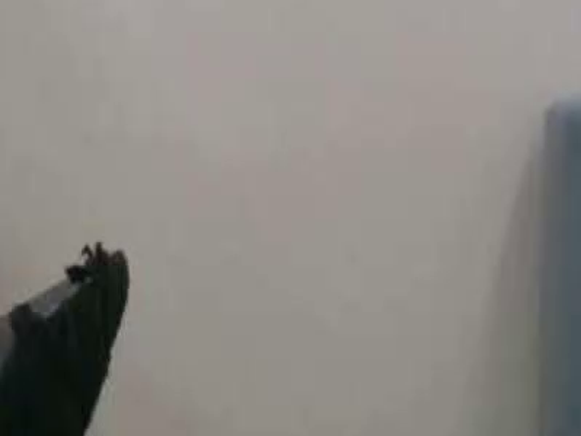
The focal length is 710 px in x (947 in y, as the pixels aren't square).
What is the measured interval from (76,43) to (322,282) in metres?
0.439

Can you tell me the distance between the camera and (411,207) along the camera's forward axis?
104.8cm

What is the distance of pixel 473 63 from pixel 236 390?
509 mm

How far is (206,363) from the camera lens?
1.093 metres

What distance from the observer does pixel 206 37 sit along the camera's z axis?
1.055 meters

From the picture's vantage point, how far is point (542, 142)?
1.023 m

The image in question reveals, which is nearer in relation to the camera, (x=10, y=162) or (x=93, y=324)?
(x=93, y=324)

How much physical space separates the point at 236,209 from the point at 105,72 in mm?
238

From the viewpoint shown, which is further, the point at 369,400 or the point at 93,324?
the point at 369,400

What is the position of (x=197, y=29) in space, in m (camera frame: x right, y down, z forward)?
(-0.130, -0.201, 1.056)

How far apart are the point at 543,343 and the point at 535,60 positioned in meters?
0.308

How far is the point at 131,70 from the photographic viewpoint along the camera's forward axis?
3.506ft

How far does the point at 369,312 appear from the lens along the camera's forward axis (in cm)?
106.6

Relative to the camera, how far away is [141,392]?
1.105 meters

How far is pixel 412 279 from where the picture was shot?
1.056 meters

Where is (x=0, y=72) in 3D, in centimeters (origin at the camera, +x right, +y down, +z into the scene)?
(-41.4, -15.6, 108.5)

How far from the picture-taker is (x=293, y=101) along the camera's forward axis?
1.051 m

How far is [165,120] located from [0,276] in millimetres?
306

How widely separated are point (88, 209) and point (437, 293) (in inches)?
20.79

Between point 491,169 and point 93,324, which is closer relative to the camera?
point 93,324

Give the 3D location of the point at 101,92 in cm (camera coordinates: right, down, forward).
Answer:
(-27.0, -13.4, 107.5)
